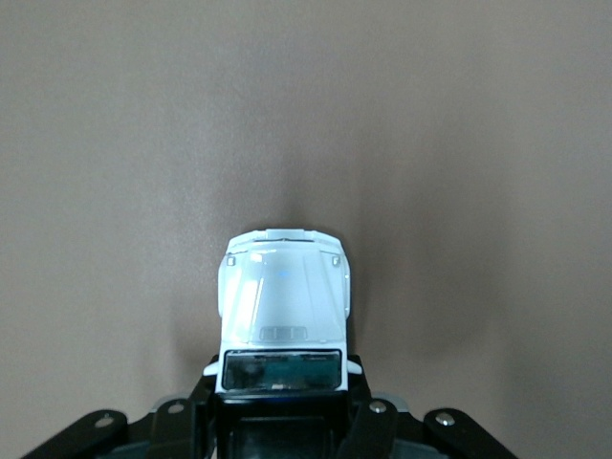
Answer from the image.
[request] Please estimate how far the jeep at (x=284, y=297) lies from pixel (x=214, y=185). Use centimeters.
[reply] ~5.9 centimeters
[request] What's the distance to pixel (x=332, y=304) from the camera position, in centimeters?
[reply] ~13.4 centimeters
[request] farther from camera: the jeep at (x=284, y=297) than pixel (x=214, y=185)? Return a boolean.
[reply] false
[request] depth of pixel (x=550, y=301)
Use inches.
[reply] ~6.5 inches
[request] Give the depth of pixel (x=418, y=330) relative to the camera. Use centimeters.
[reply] ~16.4 centimeters
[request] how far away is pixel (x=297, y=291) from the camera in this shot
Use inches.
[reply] ~5.3 inches
